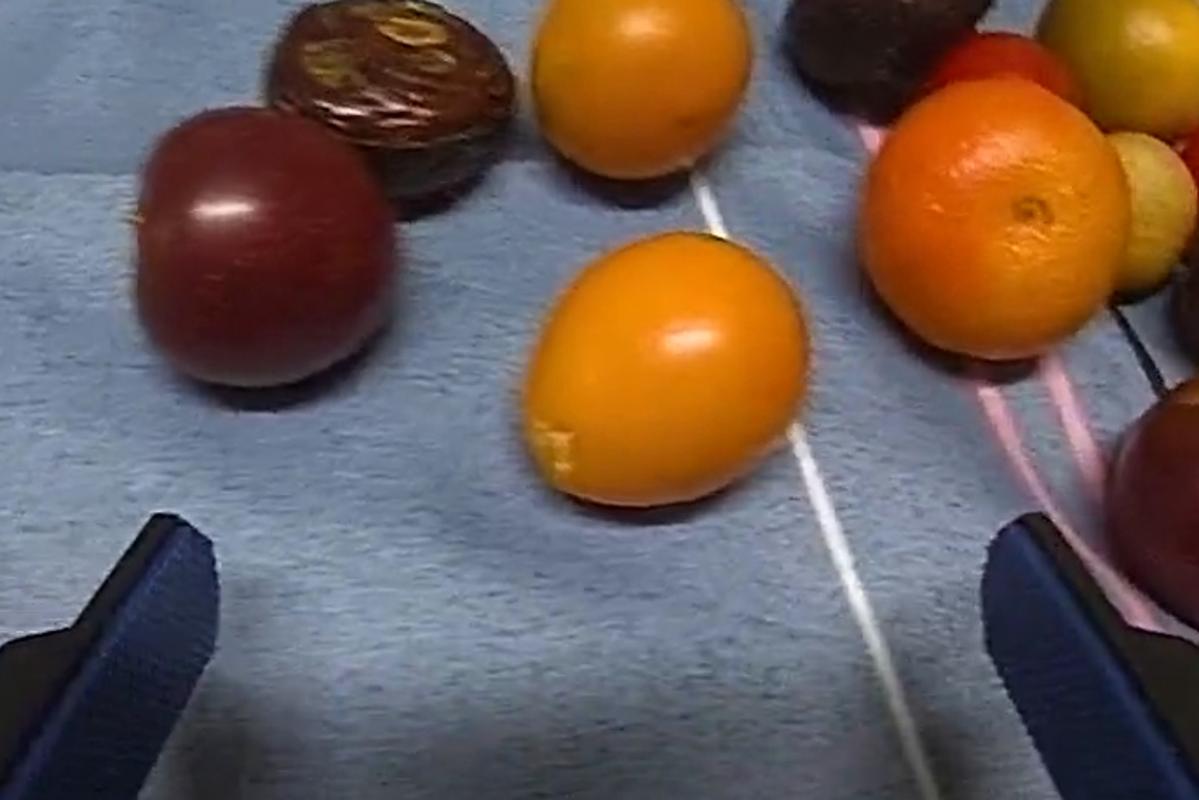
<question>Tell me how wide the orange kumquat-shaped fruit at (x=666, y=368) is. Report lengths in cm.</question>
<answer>around 3.6 centimeters</answer>
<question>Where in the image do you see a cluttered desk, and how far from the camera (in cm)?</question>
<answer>No cluttered desk in view, so I can't say.</answer>
